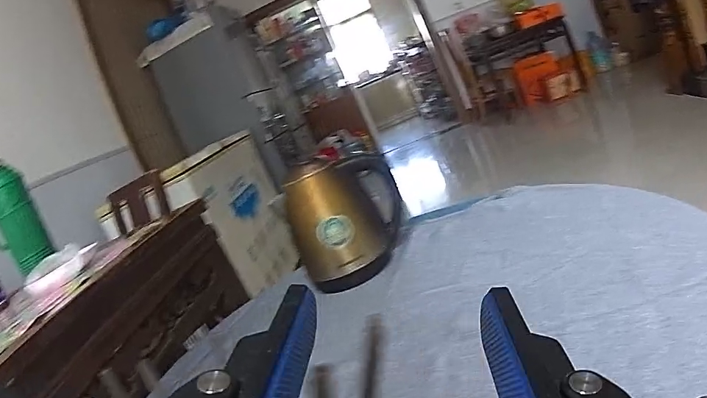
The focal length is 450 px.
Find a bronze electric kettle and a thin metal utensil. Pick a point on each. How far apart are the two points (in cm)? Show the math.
Bronze electric kettle: pixel (346, 244), depth ≈ 71.7 cm
Thin metal utensil: pixel (375, 321), depth ≈ 59.9 cm
Gap in the image plane ≈ 10.2 cm
Depth gap = 71.7 - 59.9 = 11.8 cm
Straight-line distance = √(gap in the image plane² + depth gap²) = √(10.2² + 11.8²) = 15.6 cm
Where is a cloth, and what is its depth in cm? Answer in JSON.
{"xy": [657, 297], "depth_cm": 39.5}
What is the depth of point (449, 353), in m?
0.468
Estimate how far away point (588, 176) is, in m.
2.244
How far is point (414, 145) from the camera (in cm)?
455.3
